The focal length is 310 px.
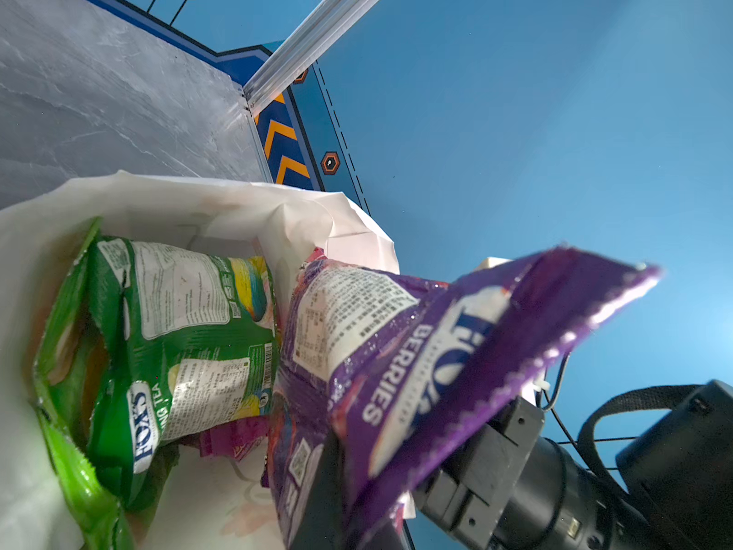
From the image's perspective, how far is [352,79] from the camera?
0.578 meters

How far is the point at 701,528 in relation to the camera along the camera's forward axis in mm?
137

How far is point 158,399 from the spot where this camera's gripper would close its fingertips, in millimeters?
127

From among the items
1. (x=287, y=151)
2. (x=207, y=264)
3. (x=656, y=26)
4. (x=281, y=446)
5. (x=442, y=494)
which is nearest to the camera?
(x=281, y=446)

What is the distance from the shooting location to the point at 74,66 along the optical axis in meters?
0.350

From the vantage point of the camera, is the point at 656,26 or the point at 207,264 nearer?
the point at 207,264

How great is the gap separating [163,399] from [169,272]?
0.068 meters

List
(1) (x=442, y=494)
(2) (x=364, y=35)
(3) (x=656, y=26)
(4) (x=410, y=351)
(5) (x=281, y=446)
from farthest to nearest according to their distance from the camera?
1. (2) (x=364, y=35)
2. (3) (x=656, y=26)
3. (1) (x=442, y=494)
4. (5) (x=281, y=446)
5. (4) (x=410, y=351)

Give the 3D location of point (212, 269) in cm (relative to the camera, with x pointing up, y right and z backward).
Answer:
(0.3, -10.5, -20.1)

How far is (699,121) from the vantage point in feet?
1.251

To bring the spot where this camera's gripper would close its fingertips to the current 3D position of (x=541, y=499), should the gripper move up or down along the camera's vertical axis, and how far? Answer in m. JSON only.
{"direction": "down", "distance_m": 0.053}

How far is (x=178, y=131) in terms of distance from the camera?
0.451 metres

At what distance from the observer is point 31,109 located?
0.985 feet

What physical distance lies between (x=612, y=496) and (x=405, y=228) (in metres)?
0.437

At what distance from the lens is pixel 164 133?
0.428 meters

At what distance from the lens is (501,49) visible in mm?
463

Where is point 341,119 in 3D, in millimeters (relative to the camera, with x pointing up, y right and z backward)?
(285, -51, -596)

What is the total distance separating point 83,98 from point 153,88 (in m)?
0.110

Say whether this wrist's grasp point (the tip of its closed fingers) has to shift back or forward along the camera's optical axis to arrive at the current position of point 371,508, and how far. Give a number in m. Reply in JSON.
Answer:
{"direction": "back", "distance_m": 0.030}

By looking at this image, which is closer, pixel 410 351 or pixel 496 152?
pixel 410 351

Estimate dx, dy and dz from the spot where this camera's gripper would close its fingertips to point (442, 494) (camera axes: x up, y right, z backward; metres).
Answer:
(-0.042, 0.041, -0.047)

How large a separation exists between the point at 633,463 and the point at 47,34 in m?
0.643

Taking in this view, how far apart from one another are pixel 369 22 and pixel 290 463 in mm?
662

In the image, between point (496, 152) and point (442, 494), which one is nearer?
point (442, 494)

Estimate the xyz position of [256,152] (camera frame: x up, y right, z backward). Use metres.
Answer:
(0.230, -0.223, -0.602)

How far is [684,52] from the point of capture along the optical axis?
14.96 inches
